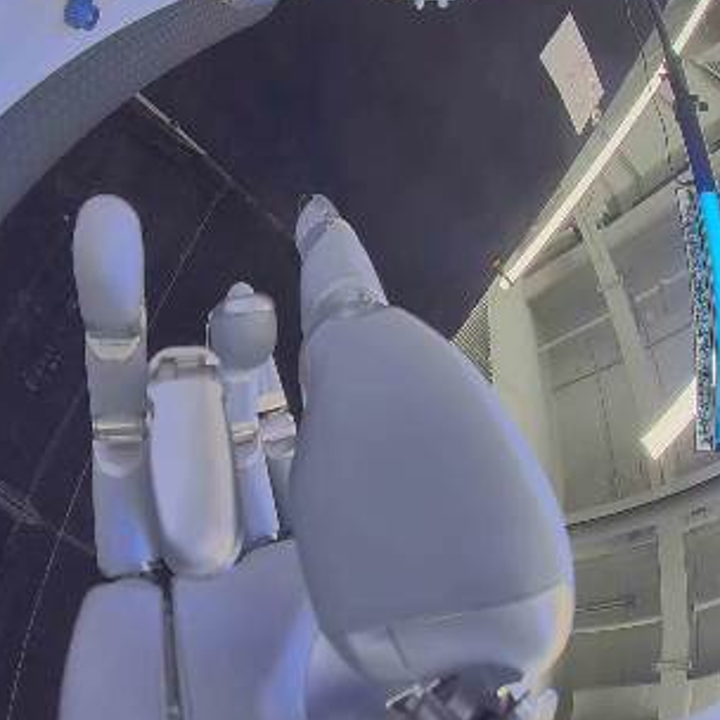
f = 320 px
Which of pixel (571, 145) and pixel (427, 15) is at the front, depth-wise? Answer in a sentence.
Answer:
Between pixel (571, 145) and pixel (427, 15), the one that comes first in depth is pixel (427, 15).
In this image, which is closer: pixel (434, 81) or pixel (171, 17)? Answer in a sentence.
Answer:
Of pixel (434, 81) and pixel (171, 17), nearest the camera position is pixel (171, 17).
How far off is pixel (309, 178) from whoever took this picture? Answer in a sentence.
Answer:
The estimated depth of pixel (309, 178) from the camera is 875 millimetres.
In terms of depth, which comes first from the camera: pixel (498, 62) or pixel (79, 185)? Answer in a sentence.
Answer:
In this photo, of pixel (498, 62) and pixel (79, 185), the one closer to the camera is pixel (79, 185).
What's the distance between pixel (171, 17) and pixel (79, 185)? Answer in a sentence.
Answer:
Measured in 3D, the distance from pixel (171, 17) to pixel (79, 185) is 576 millimetres.
